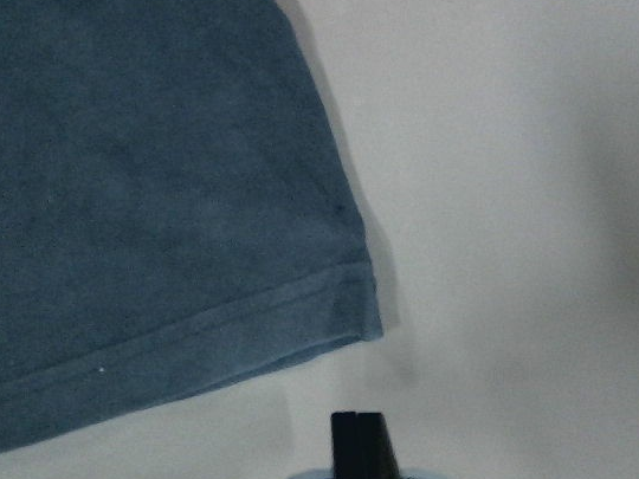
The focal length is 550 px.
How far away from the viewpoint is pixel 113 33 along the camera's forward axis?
18.0cm

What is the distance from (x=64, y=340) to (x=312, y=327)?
81mm

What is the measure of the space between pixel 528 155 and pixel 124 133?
0.138 m

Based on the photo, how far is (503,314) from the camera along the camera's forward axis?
194 millimetres

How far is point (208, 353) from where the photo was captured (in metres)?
0.182

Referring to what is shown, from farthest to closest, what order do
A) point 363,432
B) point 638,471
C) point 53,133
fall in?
point 638,471 → point 53,133 → point 363,432

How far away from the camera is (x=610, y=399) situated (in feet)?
0.647

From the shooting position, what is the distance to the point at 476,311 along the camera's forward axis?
193 millimetres

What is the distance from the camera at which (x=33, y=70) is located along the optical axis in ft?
0.584

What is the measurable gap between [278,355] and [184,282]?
0.040 m

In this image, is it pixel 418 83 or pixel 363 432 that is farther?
pixel 418 83

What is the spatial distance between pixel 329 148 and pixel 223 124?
1.44 inches

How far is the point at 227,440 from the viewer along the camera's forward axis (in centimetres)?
18.7

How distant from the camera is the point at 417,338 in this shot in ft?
0.631

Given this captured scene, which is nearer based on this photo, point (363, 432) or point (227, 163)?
point (363, 432)

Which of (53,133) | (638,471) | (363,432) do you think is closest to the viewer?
(363,432)

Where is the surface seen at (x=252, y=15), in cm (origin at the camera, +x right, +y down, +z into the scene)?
(-2.2, -7.4, 18.3)

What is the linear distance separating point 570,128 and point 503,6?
0.159 feet

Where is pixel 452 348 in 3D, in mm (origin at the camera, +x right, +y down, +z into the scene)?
(47, 39, 193)

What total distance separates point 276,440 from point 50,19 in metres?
0.160

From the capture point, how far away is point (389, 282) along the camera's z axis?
191 mm

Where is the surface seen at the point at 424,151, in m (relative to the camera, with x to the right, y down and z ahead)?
(0.036, -0.030, 0.190)

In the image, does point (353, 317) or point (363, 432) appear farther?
point (353, 317)
